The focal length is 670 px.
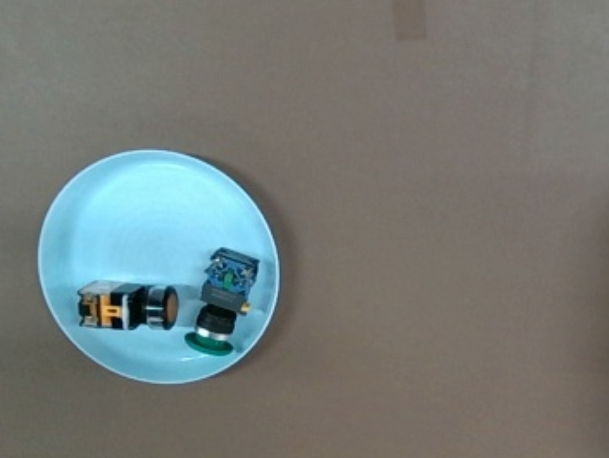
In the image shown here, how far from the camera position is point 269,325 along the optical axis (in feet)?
1.802

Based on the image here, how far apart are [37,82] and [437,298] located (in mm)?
346

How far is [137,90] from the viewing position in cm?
53.4

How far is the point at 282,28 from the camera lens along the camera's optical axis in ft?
1.682

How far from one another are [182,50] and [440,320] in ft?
0.938

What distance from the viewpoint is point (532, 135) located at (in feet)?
1.642

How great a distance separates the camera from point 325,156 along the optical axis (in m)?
0.523

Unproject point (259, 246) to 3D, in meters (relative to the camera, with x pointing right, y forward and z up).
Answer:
(-0.034, 0.537, -0.014)

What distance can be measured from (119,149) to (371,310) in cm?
23.1

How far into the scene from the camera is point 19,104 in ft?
1.791

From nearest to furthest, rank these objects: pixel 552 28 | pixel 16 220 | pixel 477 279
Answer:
1. pixel 552 28
2. pixel 477 279
3. pixel 16 220

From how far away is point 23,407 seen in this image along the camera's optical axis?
0.586 meters

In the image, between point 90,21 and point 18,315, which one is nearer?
point 90,21

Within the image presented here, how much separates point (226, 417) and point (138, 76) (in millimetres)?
279

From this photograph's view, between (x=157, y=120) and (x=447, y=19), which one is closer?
(x=447, y=19)

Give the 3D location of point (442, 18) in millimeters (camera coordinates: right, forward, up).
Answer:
(103, 496, 155)

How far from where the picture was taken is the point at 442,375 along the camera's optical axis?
0.539 m

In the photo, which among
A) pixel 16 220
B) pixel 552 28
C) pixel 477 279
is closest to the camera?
pixel 552 28

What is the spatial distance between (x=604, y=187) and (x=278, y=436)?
0.336 meters

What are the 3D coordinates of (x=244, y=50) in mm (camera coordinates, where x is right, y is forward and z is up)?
(-43, 519, 131)

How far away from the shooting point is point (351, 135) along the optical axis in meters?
0.518

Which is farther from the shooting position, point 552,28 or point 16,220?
point 16,220

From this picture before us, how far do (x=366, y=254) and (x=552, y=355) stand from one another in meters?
0.175
